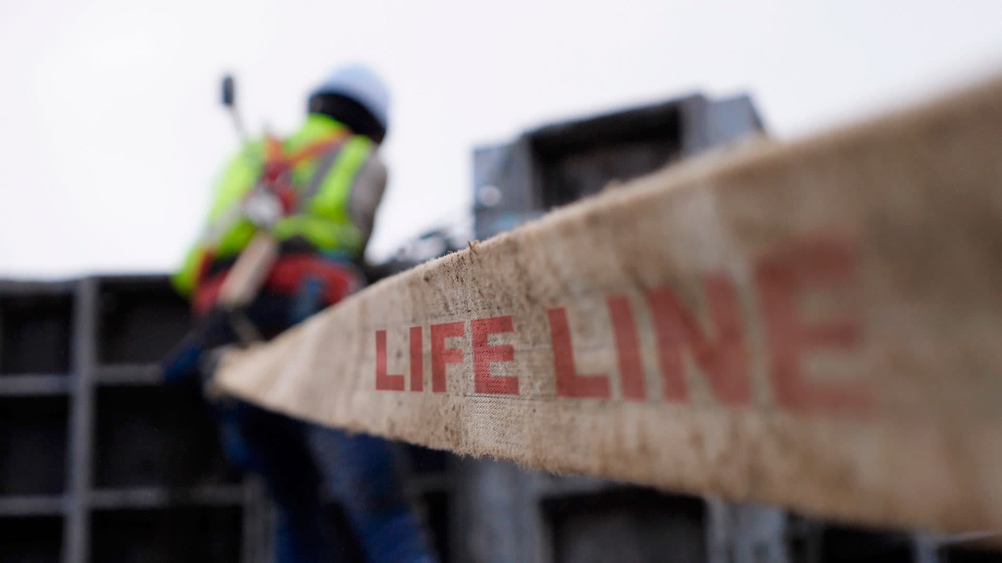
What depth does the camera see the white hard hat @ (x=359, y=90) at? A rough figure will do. The white hard hat @ (x=359, y=90) sits about 439 cm away.
